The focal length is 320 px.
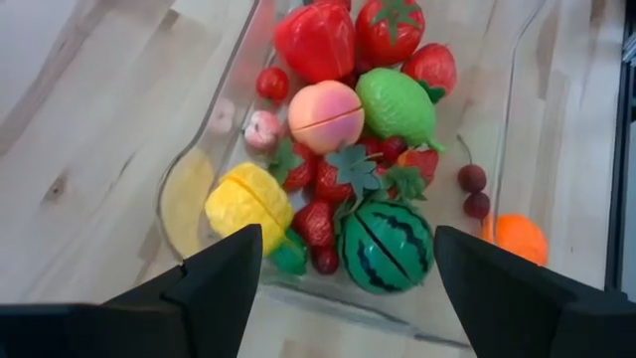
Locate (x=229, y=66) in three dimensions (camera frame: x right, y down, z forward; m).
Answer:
(-0.071, -0.090, 0.250)

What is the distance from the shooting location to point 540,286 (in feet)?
0.212

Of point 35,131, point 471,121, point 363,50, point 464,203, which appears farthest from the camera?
point 471,121

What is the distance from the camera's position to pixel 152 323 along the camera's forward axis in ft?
0.159

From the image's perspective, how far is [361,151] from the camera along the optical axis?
222 millimetres

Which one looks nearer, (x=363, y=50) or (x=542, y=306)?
(x=542, y=306)

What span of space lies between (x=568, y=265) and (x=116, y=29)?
429 mm

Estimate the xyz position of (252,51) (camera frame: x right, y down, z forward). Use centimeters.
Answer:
(-5.5, -10.5, 25.8)

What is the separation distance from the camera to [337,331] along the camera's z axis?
0.228 meters

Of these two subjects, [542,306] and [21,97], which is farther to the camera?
[21,97]

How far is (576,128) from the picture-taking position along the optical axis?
339 mm

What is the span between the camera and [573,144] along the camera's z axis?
33.2 centimetres

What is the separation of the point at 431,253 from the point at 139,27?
261mm

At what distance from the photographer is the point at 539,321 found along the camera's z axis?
0.063 metres

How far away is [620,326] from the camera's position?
1.88 inches

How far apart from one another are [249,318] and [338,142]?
0.432ft

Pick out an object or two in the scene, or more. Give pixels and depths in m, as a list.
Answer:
- green fruit [397,104]: 0.229 m
- red tomato [391,28]: 0.240 m
- striped green melon [386,246]: 0.187 m
- yellow fruit [247,204]: 0.185 m

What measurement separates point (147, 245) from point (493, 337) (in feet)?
0.664
